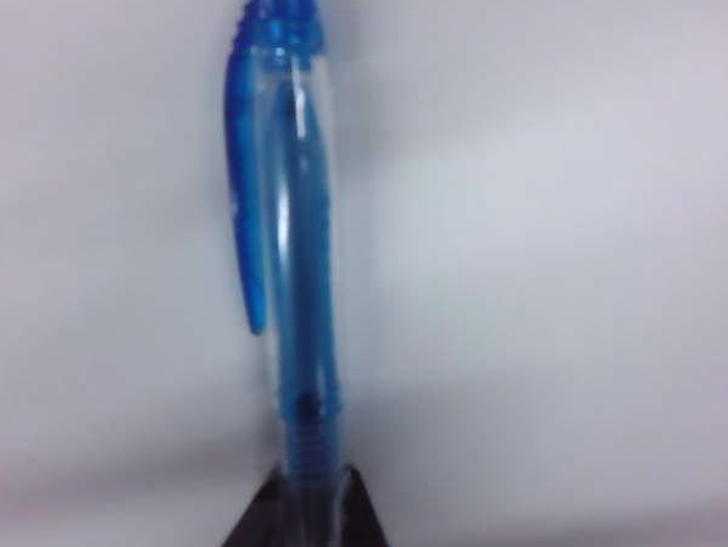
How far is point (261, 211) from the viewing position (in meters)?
0.09

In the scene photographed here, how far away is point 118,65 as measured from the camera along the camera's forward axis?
0.09m

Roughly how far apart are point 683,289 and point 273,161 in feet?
0.23

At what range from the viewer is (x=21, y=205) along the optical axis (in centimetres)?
9.3

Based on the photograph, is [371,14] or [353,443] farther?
[353,443]

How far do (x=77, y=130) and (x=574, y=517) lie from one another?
11.4cm

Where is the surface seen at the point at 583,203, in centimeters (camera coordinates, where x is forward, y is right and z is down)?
(9.0, 3.6, -1.1)

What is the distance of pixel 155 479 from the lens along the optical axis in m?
0.11

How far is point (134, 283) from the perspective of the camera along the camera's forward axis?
0.10m

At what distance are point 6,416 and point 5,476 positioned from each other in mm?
14

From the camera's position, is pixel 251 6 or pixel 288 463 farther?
pixel 288 463

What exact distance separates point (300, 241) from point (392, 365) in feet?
0.10

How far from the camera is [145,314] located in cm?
9.8

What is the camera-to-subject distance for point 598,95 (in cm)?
8.5

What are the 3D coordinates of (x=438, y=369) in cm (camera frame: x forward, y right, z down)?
(10.0, 1.3, 1.7)

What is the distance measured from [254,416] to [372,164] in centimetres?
5.1

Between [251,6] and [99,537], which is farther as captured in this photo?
[99,537]

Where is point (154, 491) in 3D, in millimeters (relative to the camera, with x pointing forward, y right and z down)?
(110, -41, 42)

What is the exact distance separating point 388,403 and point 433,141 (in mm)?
48

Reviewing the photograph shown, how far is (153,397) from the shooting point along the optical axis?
0.10 meters

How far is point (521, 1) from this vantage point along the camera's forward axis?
8.1 cm
